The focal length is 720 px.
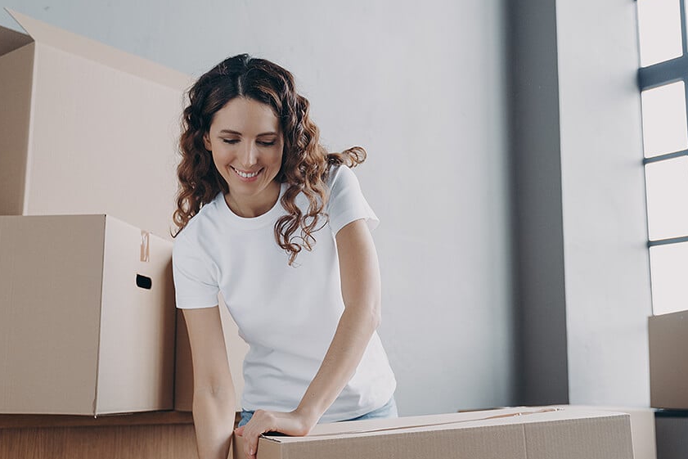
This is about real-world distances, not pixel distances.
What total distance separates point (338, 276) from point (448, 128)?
1359 millimetres

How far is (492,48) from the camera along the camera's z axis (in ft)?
8.59

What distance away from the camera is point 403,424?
30.7 inches

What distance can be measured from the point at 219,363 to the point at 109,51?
2.05ft

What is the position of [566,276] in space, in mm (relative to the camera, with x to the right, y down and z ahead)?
(740, 158, 2357)

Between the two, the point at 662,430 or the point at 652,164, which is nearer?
the point at 662,430

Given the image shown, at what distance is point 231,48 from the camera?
185cm

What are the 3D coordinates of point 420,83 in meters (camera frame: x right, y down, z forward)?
(0.25, -0.46, 2.32)

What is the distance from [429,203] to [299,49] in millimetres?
630

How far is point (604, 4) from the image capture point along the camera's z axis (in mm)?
2695

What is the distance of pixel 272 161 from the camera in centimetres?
109

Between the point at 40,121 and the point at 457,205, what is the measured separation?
148 cm

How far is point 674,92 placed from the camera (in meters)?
2.64

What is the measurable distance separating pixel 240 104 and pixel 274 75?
8 centimetres

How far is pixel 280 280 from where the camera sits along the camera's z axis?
3.69 ft

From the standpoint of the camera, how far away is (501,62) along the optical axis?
265 cm

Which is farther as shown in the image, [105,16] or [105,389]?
[105,16]

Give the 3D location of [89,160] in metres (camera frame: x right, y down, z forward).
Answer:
(-0.42, -0.11, 1.22)

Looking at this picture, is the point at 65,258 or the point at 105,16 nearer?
the point at 65,258

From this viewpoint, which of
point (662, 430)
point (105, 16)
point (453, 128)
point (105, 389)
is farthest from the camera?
point (453, 128)

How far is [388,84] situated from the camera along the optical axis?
2.22 metres

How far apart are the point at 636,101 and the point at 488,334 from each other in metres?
1.11

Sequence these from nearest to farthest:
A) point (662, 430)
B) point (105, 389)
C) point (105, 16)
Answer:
point (105, 389)
point (105, 16)
point (662, 430)
